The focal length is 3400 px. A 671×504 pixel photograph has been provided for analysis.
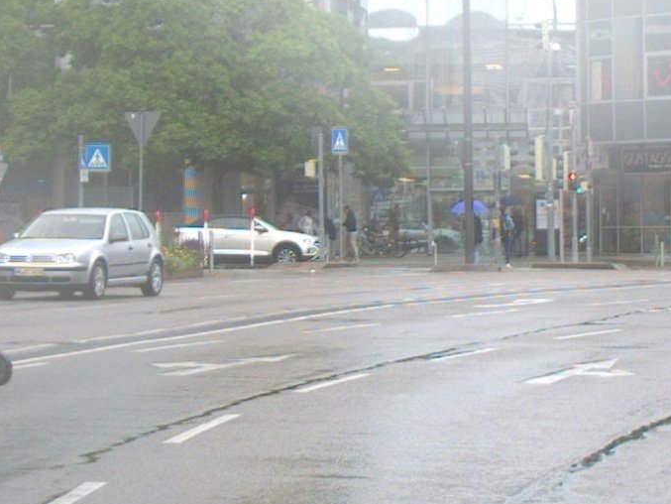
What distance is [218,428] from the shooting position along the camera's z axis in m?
23.0

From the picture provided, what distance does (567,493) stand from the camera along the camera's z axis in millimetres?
18351

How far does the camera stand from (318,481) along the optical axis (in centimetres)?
1863

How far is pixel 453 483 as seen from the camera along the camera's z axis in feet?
62.2

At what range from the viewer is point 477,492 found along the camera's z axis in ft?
59.8

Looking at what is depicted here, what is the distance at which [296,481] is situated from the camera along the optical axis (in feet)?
60.7
